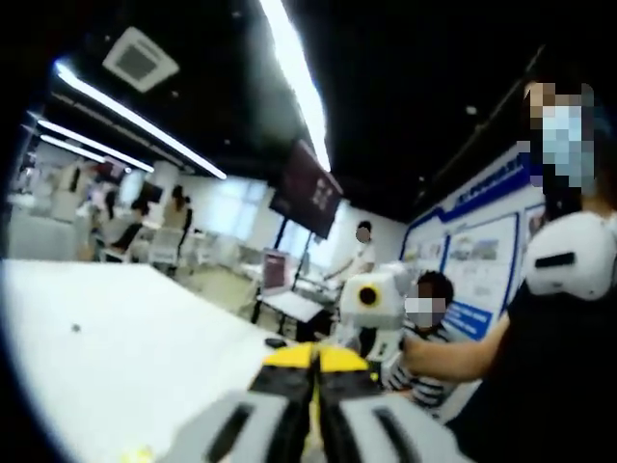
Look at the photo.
Input: With pixel x=158, y=254 as zero, what's the depth of pixel x=396, y=225? Answer in a sentence.
Output: Pixel x=396, y=225 is more remote from the camera than pixel x=158, y=254 by 7.3 ft.
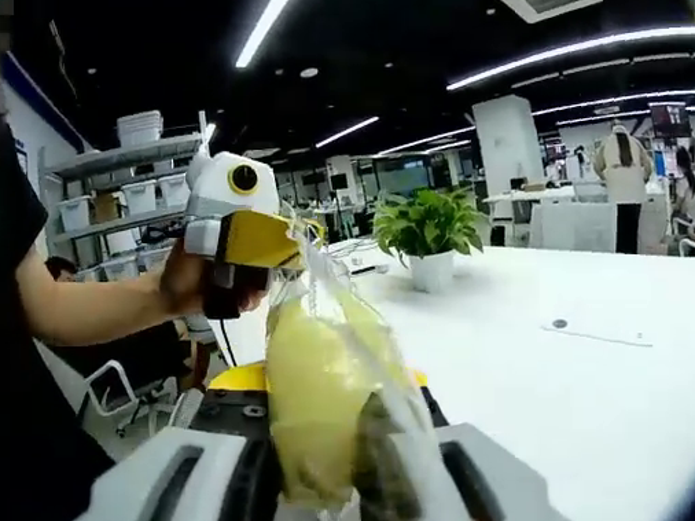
Input: With pixel x=295, y=341 as zero, what's the depth of pixel x=371, y=287? Answer in a sentence.
Output: Pixel x=371, y=287 is more remote from the camera than pixel x=295, y=341 by 3.1 ft.
